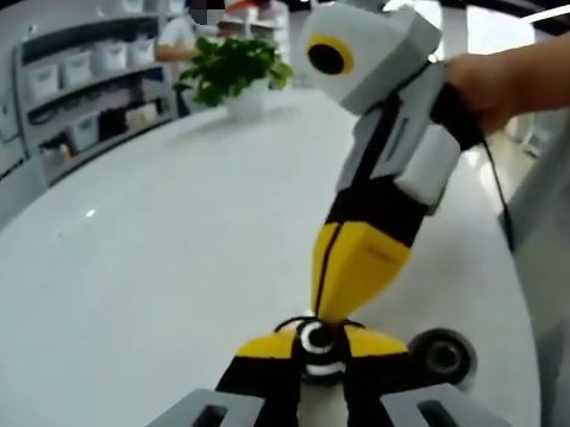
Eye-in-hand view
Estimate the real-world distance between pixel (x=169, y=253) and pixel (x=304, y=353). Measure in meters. Roughly 0.174 m in a straight line.
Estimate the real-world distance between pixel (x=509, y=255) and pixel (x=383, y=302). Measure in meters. Roughly 0.133 m in a straight line.
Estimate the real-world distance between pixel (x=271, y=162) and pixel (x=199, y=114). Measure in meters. Roughly 1.004 m in a straight line.
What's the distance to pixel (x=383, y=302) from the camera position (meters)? It's about 0.152 m away.
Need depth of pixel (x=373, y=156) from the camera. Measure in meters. Around 0.132 m.
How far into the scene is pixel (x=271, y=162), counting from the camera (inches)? Approximately 15.7 in.
